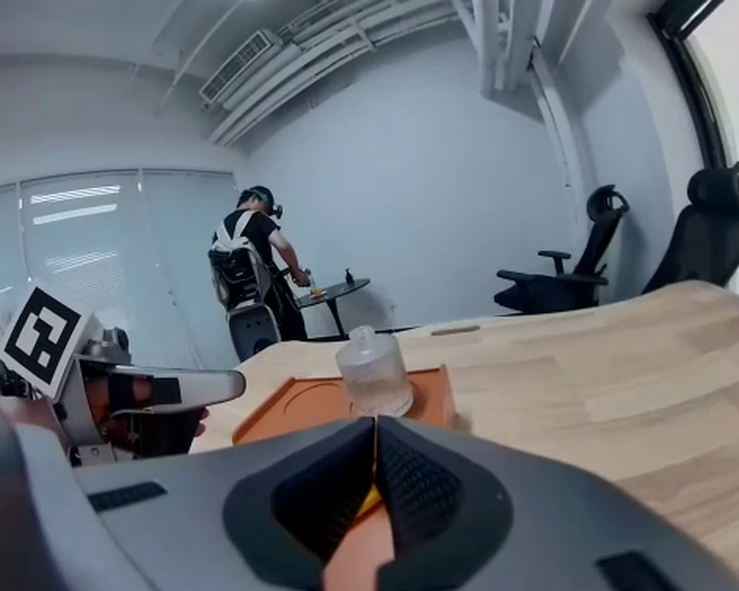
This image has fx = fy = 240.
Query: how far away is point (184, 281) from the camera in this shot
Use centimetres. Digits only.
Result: 186.9
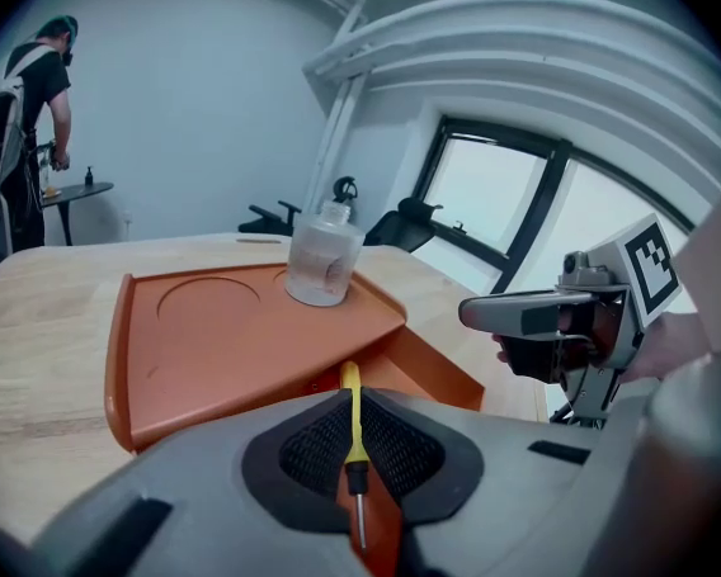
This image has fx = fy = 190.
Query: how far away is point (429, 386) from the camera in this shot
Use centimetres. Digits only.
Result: 20.4
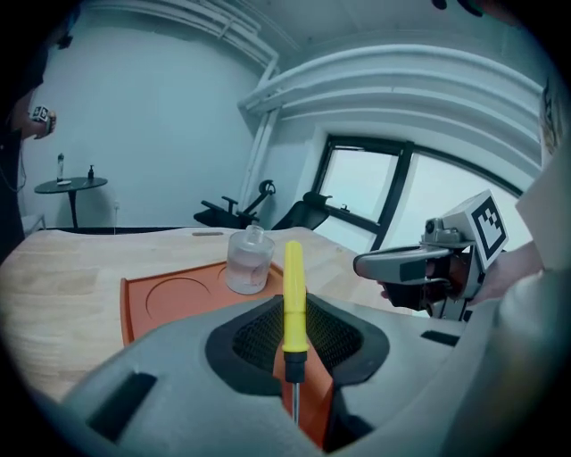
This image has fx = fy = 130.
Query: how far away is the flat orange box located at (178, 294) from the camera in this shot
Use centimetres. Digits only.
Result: 13.3
